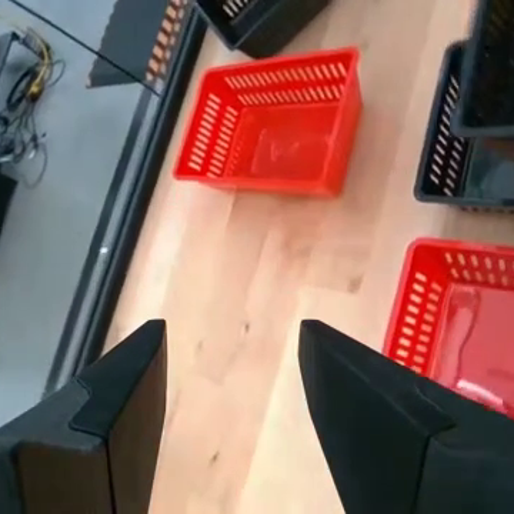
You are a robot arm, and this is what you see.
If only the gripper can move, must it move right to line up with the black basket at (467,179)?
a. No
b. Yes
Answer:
b
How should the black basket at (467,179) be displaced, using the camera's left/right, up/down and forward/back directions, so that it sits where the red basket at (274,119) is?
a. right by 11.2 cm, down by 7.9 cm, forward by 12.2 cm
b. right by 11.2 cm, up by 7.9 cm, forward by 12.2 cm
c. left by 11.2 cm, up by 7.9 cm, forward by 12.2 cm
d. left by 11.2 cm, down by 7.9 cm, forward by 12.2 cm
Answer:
c
